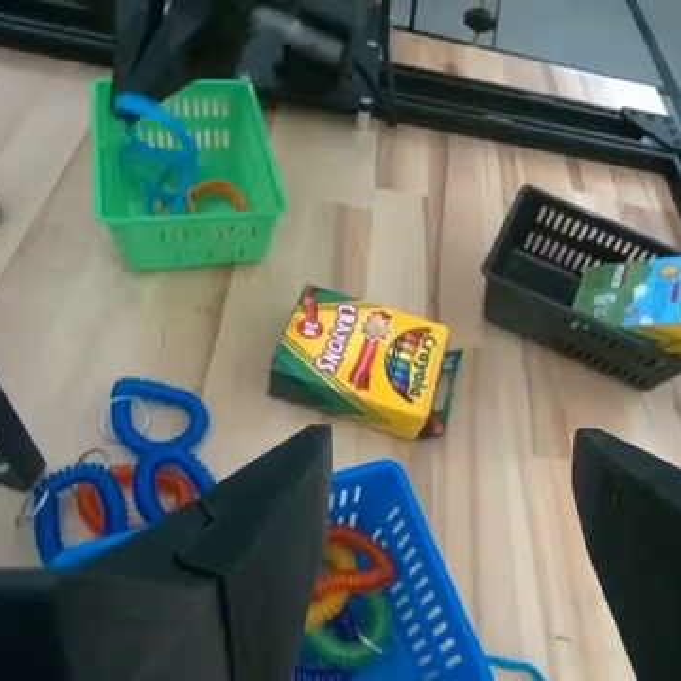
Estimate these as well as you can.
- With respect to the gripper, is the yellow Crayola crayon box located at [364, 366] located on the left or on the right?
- For the yellow Crayola crayon box located at [364, 366], it's left.
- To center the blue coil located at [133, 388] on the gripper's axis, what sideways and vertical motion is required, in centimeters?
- In the gripper's frame, pointing the fingers straight at the blue coil located at [133, 388] calls for a shift of 16.5 cm to the left and 8.8 cm down.
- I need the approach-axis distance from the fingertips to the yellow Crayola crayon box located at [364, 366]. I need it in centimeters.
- 24.2 cm from the fingertips.
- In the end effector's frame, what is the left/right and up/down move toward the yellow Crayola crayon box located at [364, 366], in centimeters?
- The sideways and vertical offset from the gripper's axis to the yellow Crayola crayon box located at [364, 366] is 3.7 cm to the left and 8.5 cm down.
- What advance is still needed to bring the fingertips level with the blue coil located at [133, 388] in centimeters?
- Roughly 21.7 cm.
